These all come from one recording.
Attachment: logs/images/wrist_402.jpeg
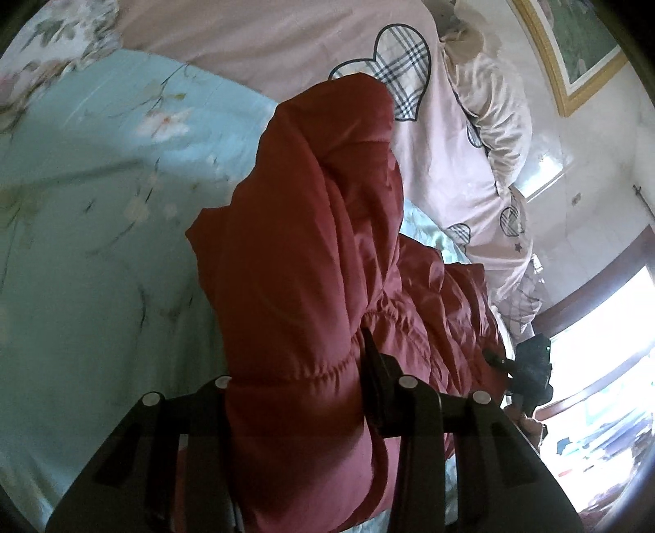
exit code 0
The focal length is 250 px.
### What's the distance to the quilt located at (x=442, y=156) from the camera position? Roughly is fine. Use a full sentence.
Seen from the camera, the quilt located at (x=442, y=156) lies at a depth of 47 centimetres.

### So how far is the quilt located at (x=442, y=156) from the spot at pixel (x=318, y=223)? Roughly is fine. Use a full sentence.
The distance separating the quilt located at (x=442, y=156) and the spot at pixel (x=318, y=223) is roughly 52 centimetres.

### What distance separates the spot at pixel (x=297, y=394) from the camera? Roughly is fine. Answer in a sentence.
The distance between the camera and the spot at pixel (x=297, y=394) comes out to 7 centimetres.

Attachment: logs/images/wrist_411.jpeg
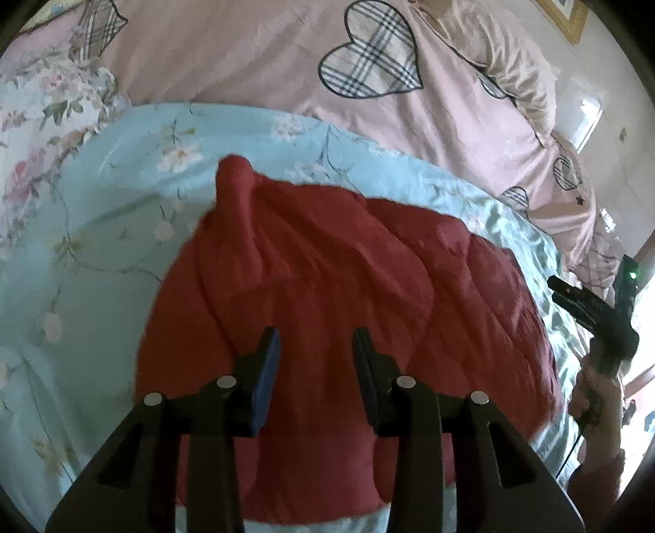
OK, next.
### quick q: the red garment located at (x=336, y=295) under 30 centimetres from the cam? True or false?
True.

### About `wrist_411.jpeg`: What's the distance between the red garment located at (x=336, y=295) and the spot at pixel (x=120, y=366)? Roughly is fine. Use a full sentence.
From the red garment located at (x=336, y=295) to the spot at pixel (x=120, y=366) it is 19 centimetres.

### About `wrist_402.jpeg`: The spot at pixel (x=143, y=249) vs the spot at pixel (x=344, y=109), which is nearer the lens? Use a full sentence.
Of the spot at pixel (x=344, y=109) and the spot at pixel (x=143, y=249), the one nearer the lens is the spot at pixel (x=344, y=109).

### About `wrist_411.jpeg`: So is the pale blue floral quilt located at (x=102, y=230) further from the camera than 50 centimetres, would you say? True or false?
False.

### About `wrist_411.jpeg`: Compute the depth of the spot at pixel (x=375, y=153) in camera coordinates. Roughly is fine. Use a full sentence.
The spot at pixel (x=375, y=153) has a depth from the camera of 41 centimetres.

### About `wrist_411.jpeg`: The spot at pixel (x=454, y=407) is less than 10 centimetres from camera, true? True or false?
True.

